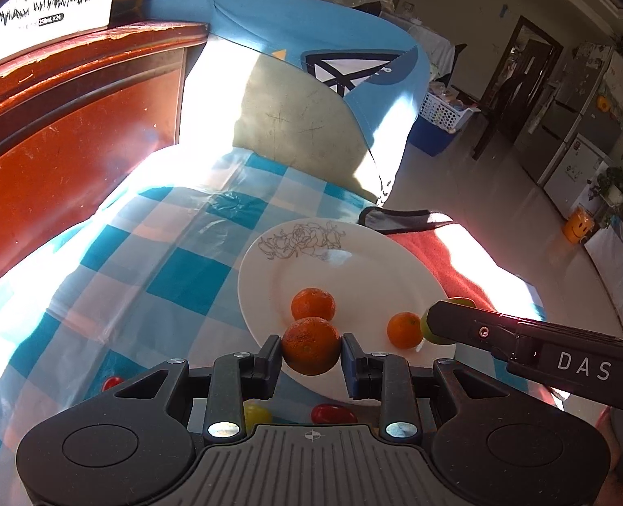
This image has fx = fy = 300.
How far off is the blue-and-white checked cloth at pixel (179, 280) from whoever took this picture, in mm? Close to 234 mm.
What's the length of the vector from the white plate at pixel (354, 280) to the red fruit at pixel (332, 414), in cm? Roughly 13.8 cm.
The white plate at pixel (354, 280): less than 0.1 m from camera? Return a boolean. False
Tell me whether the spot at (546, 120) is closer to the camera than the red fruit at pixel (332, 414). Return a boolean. False
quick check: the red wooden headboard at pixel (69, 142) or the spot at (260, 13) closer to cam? I'd say the red wooden headboard at pixel (69, 142).
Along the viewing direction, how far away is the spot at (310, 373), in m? It's roughly 0.134 m from the lens.
